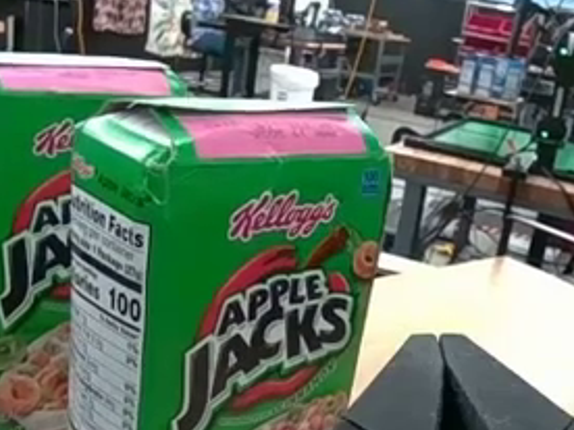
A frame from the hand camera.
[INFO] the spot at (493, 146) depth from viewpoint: 1.9 meters
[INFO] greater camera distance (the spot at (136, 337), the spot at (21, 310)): the spot at (21, 310)
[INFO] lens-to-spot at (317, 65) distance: 5.6 meters
